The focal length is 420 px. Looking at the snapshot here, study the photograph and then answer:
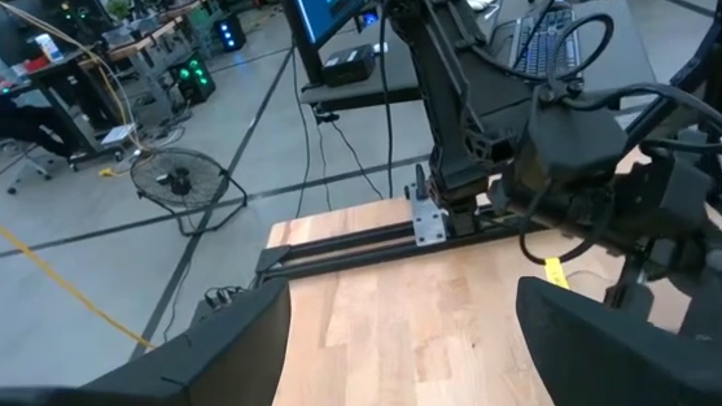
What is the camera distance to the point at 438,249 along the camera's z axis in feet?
2.320

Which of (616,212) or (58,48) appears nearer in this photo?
(616,212)

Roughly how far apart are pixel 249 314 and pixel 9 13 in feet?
16.198

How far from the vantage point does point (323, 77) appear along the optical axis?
3.564 ft

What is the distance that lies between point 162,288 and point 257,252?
1.887 ft

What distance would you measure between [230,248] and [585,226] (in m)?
2.373

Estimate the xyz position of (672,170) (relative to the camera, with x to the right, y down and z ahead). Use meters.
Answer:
(0.221, -0.023, 0.297)

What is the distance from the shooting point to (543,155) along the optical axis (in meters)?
0.300

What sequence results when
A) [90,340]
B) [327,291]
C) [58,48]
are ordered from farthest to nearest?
[58,48] > [90,340] > [327,291]

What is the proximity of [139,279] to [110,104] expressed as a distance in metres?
2.694

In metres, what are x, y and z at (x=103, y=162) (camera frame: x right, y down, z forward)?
(-2.705, -0.420, 4.377)

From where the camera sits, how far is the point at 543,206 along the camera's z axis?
35.0 cm

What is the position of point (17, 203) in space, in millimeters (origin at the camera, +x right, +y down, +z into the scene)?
(-3435, 0, 4144)

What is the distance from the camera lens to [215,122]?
443.4 centimetres

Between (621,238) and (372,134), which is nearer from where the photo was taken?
(621,238)

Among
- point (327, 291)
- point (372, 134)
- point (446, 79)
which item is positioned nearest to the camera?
point (446, 79)

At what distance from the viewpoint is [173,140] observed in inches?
171.64

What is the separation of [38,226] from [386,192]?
309.0 centimetres

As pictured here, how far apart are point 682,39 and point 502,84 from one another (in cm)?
358.0

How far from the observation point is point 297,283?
745 mm

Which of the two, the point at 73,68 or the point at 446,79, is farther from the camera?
the point at 73,68

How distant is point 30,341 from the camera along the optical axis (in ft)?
7.532

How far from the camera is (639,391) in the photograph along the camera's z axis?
64 millimetres
